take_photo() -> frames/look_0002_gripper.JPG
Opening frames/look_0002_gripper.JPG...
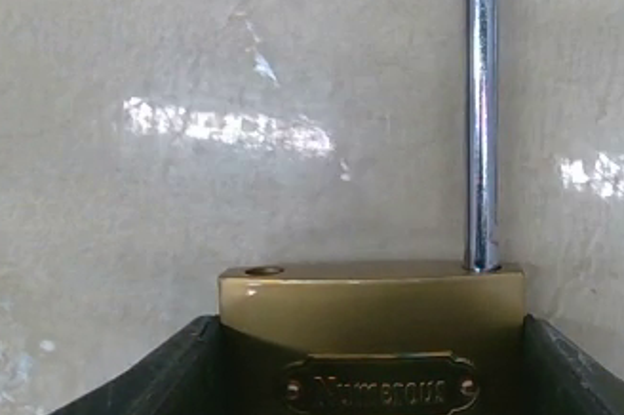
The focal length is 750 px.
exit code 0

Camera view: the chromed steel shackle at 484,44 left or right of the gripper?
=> Right
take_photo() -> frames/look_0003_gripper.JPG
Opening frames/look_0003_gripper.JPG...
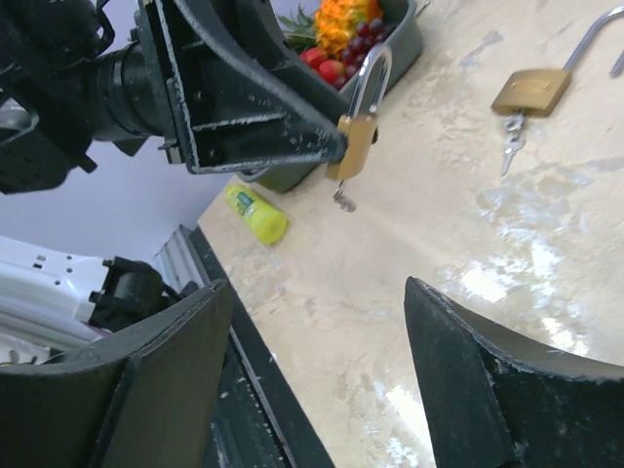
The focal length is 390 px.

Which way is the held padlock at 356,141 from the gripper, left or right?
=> Right
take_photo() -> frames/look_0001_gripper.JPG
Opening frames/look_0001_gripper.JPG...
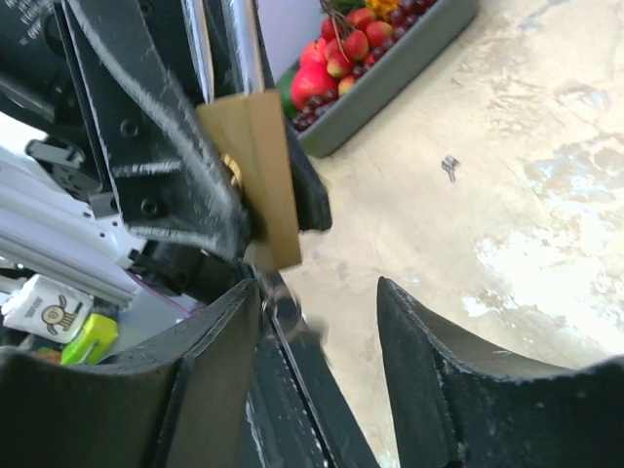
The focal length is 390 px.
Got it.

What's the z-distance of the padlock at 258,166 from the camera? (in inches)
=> 3.6 inches
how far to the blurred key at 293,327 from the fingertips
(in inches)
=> 12.0 inches
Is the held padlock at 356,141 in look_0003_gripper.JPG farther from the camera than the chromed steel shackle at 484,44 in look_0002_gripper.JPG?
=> Yes
